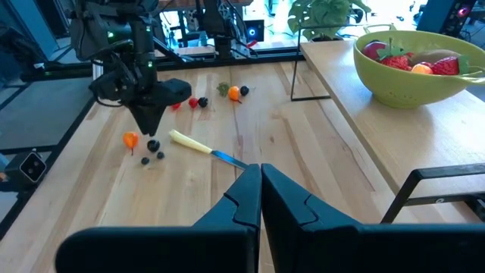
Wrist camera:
Input: If the end effector should aim straight at the bowl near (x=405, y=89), what in-plane move is needed? No need to be exact. Don't use digits.
Output: right: eighteen centimetres, then up: one centimetre
Input: Quick check: fingertips to the bowl, along the approach axis, how far? No need to be exact. Don't use digits.
Output: nineteen centimetres
Input: State the distance between the gripper fingertips and the knife. No need to be exact. Don't use digits.
Output: forty-two centimetres
